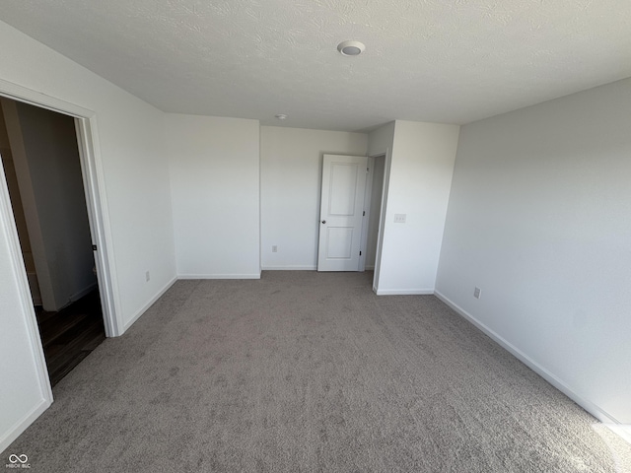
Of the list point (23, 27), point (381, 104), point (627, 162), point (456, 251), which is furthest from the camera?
point (456, 251)

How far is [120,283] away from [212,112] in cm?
226

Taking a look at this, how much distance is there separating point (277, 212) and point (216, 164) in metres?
1.22

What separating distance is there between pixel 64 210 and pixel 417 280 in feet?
15.2

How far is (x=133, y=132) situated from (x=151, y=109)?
1.69 feet

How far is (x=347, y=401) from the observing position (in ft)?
6.11

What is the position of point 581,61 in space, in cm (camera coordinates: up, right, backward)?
(105, 159, -151)

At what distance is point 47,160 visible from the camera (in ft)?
9.05

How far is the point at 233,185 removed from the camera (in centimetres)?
369

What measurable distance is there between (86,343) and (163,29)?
271 cm

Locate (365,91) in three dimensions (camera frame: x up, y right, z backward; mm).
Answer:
(1260, 431, -2193)

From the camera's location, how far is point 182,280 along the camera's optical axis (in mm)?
3877

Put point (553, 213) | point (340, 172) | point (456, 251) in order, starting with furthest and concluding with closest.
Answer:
point (340, 172)
point (456, 251)
point (553, 213)

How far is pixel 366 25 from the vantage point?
4.14 feet

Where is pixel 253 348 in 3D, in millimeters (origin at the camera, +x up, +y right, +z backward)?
(-1062, -585, -2402)

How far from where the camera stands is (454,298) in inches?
133

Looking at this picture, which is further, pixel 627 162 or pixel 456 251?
pixel 456 251

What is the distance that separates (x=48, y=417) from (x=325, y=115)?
356 centimetres

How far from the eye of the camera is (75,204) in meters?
3.15

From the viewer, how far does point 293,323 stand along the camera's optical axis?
9.36 feet

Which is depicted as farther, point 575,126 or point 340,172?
point 340,172

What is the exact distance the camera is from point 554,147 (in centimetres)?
216
